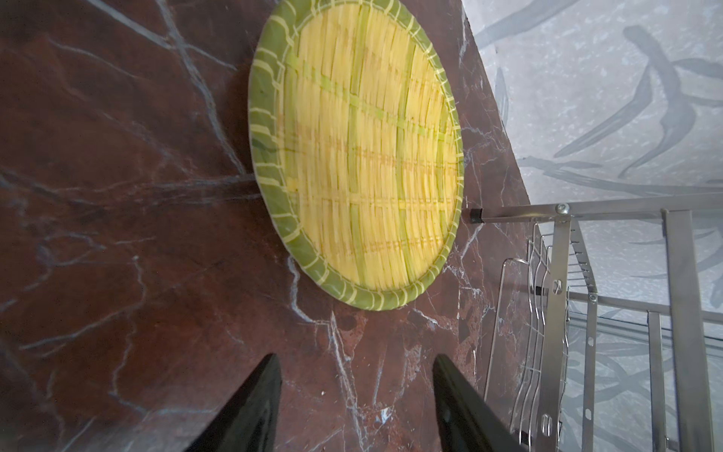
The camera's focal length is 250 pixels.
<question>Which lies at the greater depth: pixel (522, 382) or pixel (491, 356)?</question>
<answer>Pixel (522, 382).</answer>
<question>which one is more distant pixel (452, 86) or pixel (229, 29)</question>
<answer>Pixel (452, 86).</answer>
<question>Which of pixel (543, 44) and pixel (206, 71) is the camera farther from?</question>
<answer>Pixel (543, 44).</answer>
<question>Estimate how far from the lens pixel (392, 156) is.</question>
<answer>~17.9cm.</answer>
